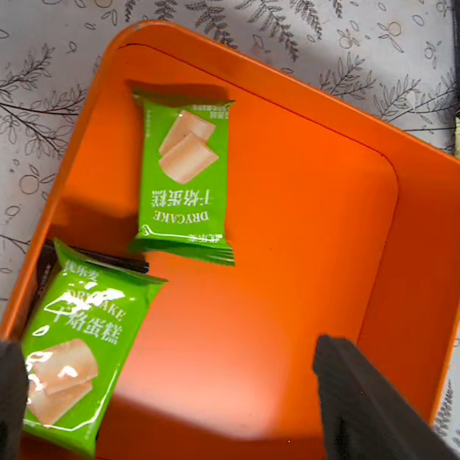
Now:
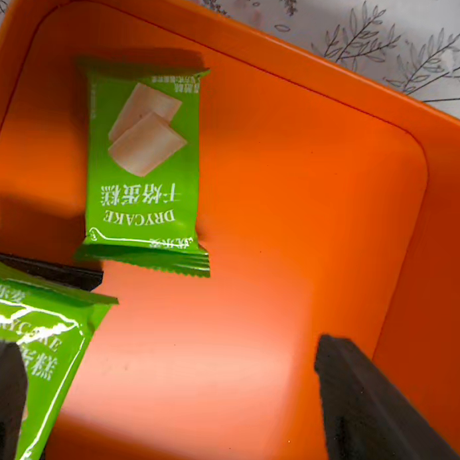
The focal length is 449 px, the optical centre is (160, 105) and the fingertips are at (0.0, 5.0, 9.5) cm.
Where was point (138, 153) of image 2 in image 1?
[181, 165]
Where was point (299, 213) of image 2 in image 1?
[301, 216]
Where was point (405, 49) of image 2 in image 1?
[380, 90]
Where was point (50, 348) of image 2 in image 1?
[116, 318]
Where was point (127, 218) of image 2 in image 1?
[172, 217]
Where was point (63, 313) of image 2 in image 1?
[125, 291]
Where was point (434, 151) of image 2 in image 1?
[403, 169]
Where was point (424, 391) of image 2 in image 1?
[397, 367]
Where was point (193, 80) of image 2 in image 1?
[224, 109]
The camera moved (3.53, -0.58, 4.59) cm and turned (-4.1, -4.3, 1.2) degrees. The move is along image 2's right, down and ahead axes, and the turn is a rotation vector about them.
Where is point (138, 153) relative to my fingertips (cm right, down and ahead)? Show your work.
In image 1: (181, 165)
Lens distortion: small
With the camera's turn undone = (181, 165) rotated by (4.1, 4.3, -1.2) degrees = (216, 132)
Shift in x = 216 - 138 = 78 px
Pixels from centre = 216 - 160 = 56 px
Depth = (focal length × move right - pixels from centre × move ahead) / shift = (449 × 3.53 - 56 × 4.59) / 78 = (1584.97 - 257.04) / 78 = 1327.93 / 78 = 17.0 cm
Right of the camera = (x - centre x) × depth / focal length = (138 - 160) × 17.0 / 449 = -0.8 cm
Down from the camera = (y - centre y) × depth / focal length = (153 - 105) × 17.0 / 449 = 1.8 cm
From the fingertips = (right, down, depth) - fingertips = (-0.8, 1.8, 17.0) - (0.0, 5.0, 9.5) = (-0.8, -3.2, 7.5) cm
Between the fingers? no
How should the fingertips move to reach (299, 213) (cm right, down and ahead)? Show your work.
In image 1: (301, 216)
Lens distortion: small
With the camera's turn undone = (301, 216) rotated by (4.1, 4.3, -1.2) degrees = (339, 182)
Shift in x = 339 - 299 = 40 px
Pixels from centre = 339 - 160 = 179 px
Depth = (focal length × move right - pixels from centre × move ahead) / shift = (449 × 3.53 - 179 × 4.59) / 40 = (1584.97 - 821.61) / 40 = 763.36 / 40 = 19.1 cm
Right of the camera ≈ 5.9 cm
Down from the camera ≈ 4.3 cm
From the fingertips = (right, down, depth) - fingertips = (5.9, 4.3, 19.1) - (0.0, 5.0, 9.5) = (5.9, -0.7, 9.6) cm
Between the fingers? no
